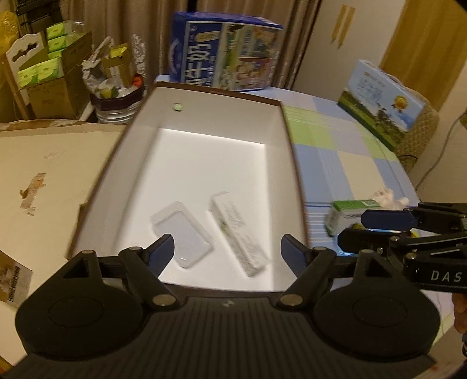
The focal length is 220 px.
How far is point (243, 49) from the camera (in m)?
0.48
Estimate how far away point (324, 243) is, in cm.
34.2
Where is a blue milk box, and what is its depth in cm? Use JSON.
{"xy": [228, 49], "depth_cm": 45.6}
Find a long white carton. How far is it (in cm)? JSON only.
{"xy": [239, 233], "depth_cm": 28.8}
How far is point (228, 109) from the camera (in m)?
0.40
